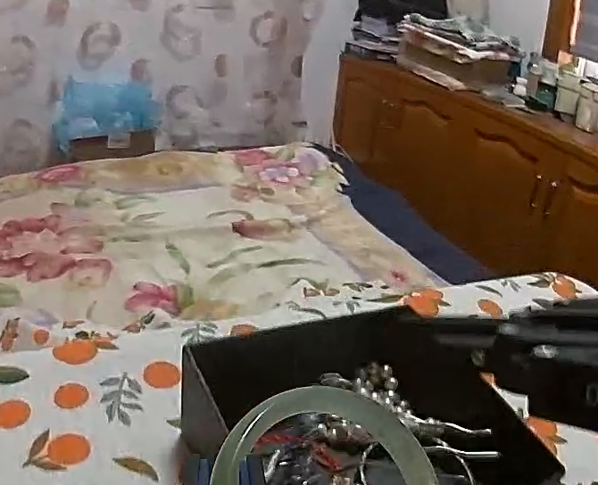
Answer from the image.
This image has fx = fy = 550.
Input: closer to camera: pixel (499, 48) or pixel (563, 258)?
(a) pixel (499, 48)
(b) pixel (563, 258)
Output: (b) pixel (563, 258)
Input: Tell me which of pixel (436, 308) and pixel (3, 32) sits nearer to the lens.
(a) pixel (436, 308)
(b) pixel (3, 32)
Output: (a) pixel (436, 308)
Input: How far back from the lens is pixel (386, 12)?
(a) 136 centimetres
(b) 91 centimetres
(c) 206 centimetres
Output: (c) 206 centimetres
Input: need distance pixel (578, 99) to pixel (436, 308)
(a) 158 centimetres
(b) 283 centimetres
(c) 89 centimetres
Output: (a) 158 centimetres
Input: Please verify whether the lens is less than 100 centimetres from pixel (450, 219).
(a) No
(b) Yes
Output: (a) No
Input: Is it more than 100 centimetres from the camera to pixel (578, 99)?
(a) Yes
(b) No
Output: (a) Yes
